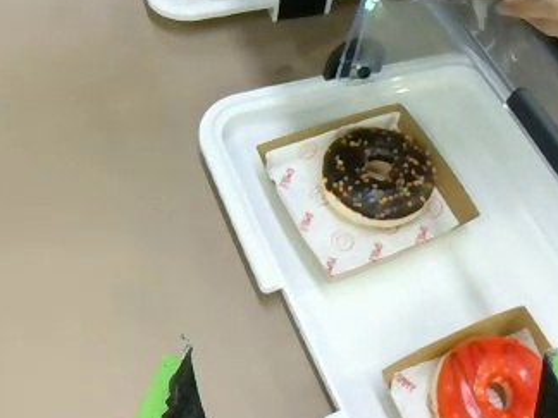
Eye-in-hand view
Operator: If I drag the red-glazed donut located at (x=486, y=367) straight toward the chocolate donut located at (x=379, y=172), which way does it move in the image, left or right?
Robot: Left
Operator: For someone behind the camera facing the same way, is the chocolate donut located at (x=379, y=172) on their right-hand side?
Robot: Yes
Operator: Say someone nudges the red-glazed donut located at (x=486, y=367) straight toward the middle of the picture. Would it slide right or left?
Robot: Left
Operator: Scanning this photo from bottom to top, which of the red-glazed donut located at (x=486, y=367) or the chocolate donut located at (x=379, y=172) do you reach last?
Robot: The chocolate donut
